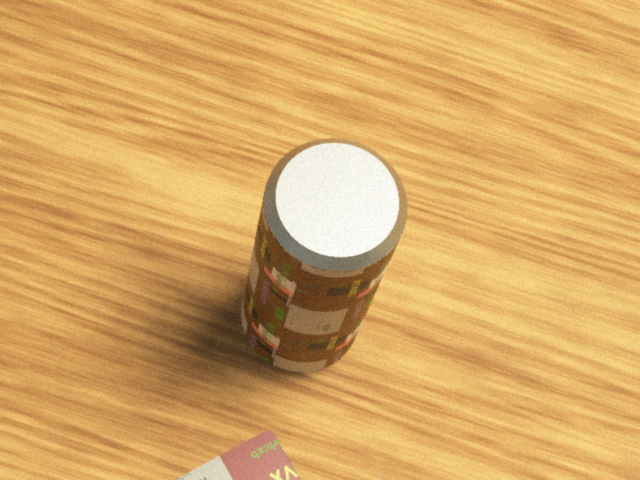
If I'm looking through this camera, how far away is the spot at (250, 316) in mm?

598 millimeters

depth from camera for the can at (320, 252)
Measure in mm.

502 millimeters

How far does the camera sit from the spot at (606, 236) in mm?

668 millimeters

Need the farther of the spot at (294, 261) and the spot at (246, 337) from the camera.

the spot at (246, 337)

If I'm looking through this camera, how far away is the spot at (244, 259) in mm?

642 millimeters

